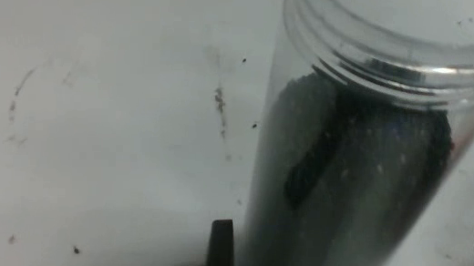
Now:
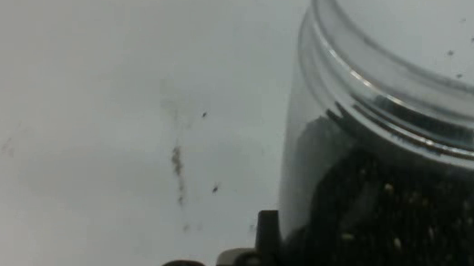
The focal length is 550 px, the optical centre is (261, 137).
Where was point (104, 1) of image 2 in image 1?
out of view
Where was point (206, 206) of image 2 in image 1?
[246, 140]
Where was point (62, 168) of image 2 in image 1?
[117, 102]
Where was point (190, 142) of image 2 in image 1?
[230, 84]
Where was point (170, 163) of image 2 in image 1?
[214, 101]
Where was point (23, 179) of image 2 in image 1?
[82, 109]
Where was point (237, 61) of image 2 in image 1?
[274, 13]
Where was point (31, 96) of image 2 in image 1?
[86, 37]
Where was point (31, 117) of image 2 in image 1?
[87, 56]
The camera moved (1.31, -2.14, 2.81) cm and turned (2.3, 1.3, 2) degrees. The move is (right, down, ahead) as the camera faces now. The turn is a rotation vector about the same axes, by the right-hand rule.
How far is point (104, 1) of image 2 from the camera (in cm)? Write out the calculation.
In image 1: out of view, so can't triangulate
Estimated depth ≈ 39.1 cm
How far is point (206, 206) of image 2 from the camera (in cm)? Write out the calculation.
In image 1: (246, 140)
Lens distortion: small
Without the rotation = (246, 140) rotated by (-2.3, -1.3, -2) degrees = (234, 163)
Disparity in y = 163 − 206 = -43 px
Pixels from centre = 163 − 137 = 26 px
Depth = (focal length × move down − pixels from centre × move ahead) ÷ disparity = (550 × (-2.14) − 26 × 2.81) ÷ (-43) = (-1177 − 73.06) ÷ (-43) = -1250.06 ÷ (-43) = 29.1 cm
